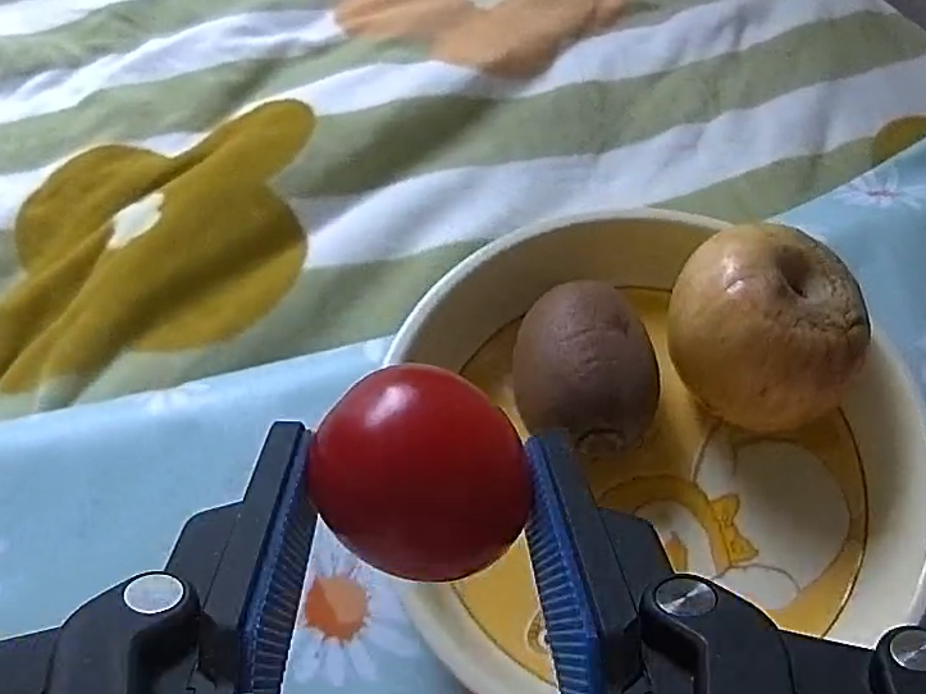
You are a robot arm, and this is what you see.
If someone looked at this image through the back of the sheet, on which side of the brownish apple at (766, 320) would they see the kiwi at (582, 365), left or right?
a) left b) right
b
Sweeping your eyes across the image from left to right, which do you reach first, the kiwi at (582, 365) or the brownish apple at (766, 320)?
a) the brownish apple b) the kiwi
b
